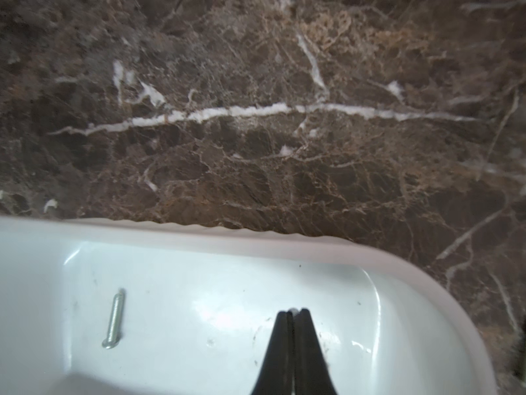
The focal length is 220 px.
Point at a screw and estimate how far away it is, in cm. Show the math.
Location: (112, 339)
Opposite edges: (109, 348), (123, 290)
Size in the image = √((123 − 109)² + (348 − 290)²) = 60 px
Physical size ≈ 3.9 cm
Depth = focal length × physical size ÷ size in the image = 220 × 3.9 ÷ 60 = 14.3 cm
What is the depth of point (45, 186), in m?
0.159
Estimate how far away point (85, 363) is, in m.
0.159
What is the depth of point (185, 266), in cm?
14.6
